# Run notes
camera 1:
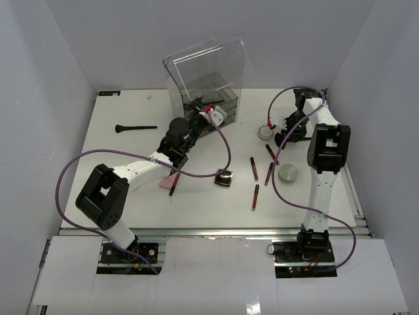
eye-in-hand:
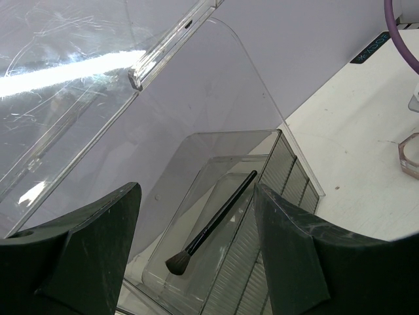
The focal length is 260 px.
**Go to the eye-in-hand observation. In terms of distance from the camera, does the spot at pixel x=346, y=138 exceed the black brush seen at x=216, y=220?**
Yes.

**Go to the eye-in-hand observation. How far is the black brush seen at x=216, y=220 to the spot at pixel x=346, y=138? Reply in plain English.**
It comes to 28.4 cm.

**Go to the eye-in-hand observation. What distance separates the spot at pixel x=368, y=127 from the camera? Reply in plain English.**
Around 44.0 cm.

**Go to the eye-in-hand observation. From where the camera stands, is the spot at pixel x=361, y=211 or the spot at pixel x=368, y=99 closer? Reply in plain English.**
The spot at pixel x=361, y=211 is nearer the lens.

